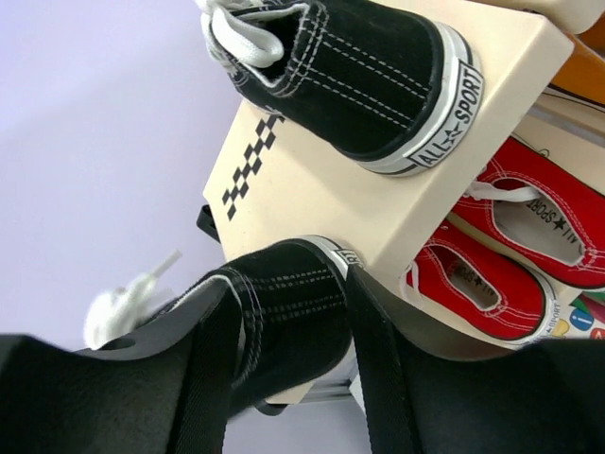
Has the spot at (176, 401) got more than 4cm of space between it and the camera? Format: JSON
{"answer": true}
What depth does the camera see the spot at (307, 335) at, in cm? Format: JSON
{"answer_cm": 14.5}
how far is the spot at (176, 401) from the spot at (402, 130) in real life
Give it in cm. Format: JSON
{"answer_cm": 10.9}
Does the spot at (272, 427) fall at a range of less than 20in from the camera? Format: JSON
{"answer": false}
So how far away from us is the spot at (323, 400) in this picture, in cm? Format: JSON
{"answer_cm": 75.8}
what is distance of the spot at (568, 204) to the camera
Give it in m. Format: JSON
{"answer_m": 0.235}
